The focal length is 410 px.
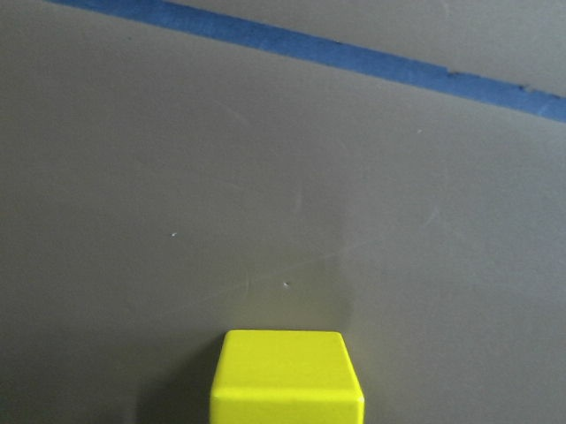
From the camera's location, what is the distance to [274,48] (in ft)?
0.533

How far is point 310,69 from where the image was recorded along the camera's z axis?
164 mm

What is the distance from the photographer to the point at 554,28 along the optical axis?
6.46 inches

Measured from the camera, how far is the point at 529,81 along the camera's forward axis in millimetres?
167

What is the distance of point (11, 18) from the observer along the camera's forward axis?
0.158 metres

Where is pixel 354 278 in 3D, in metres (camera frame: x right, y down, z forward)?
(0.031, 0.028, 0.178)

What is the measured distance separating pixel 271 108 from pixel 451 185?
82 mm

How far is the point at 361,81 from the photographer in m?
0.165

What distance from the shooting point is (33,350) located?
0.588 feet

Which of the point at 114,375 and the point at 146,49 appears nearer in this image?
the point at 146,49

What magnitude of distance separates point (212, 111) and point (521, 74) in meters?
0.126

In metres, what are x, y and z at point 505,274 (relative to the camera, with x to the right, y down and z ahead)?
(0.098, 0.027, 0.180)

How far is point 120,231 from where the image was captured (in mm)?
172

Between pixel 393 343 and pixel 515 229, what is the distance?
2.86 inches

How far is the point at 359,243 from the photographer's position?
0.577 feet

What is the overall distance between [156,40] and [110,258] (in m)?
0.091

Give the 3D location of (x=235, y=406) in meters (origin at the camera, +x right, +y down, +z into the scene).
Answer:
(-0.015, 0.063, 0.133)

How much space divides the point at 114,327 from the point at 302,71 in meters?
0.134

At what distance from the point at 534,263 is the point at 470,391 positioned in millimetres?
65
